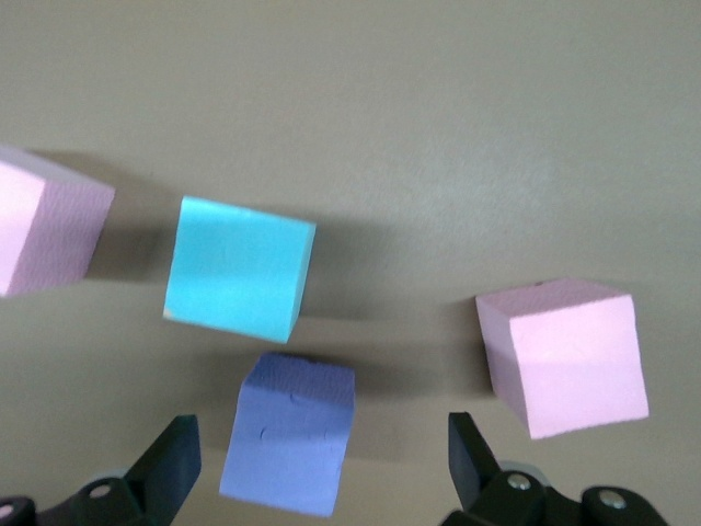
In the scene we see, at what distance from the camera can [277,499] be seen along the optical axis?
0.211 m

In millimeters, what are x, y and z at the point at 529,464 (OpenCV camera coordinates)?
(113, 128, 270)

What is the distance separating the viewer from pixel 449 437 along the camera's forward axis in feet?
0.478

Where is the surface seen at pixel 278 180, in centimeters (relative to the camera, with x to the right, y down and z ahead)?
(-4.4, -5.0, 25.3)

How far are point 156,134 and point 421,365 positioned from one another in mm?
213

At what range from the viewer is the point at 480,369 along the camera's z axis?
264mm

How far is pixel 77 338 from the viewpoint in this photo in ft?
0.856

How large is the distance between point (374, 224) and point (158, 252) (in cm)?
13.2

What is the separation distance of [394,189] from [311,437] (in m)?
0.146

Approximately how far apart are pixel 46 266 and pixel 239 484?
0.152 meters

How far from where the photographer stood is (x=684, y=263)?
10.18 inches

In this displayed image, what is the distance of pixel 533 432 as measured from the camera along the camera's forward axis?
205mm

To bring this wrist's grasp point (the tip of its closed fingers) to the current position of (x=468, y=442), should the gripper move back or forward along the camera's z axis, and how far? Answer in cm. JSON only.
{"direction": "back", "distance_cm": 3.7}

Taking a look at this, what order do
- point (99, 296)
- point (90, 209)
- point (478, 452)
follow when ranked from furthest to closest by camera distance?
point (99, 296) > point (90, 209) > point (478, 452)

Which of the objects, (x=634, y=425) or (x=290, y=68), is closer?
(x=290, y=68)

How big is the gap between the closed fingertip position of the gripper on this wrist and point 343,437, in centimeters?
5.2

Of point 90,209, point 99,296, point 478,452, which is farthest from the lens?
point 99,296

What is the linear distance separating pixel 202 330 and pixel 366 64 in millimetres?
188

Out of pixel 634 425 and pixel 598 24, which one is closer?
pixel 598 24

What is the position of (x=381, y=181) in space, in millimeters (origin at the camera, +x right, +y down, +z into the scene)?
(17, -50, 254)

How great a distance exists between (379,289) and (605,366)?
12.4cm

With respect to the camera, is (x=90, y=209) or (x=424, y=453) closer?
(x=90, y=209)

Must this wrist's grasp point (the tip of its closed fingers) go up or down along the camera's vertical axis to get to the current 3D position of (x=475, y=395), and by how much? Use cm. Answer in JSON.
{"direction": "down", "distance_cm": 2.2}

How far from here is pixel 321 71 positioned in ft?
0.814

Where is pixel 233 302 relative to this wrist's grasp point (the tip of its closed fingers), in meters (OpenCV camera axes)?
(-0.046, -0.042, 0.037)

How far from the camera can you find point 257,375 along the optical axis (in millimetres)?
222

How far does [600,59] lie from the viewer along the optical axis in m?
0.248
